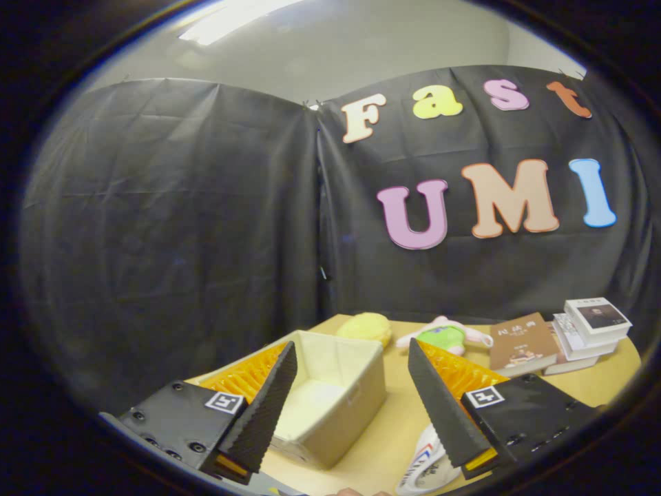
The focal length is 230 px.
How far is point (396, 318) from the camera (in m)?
1.06
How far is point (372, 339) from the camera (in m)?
0.58
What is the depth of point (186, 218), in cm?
67.3
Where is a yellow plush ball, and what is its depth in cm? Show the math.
Position in the image: (368, 326)
Edges: (345, 321), (391, 333)
Span in pixels = sqrt((391 - 345)**2 + (333 - 321)**2) = 48 px
Actual span ~ 13.8 cm
Distance from the camera = focal length * actual span / span in pixels = 230 * 13.8 / 48 = 66.1 cm
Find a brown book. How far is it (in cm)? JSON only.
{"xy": [524, 350], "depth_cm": 36.9}
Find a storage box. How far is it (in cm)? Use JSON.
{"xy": [343, 400], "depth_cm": 22.9}
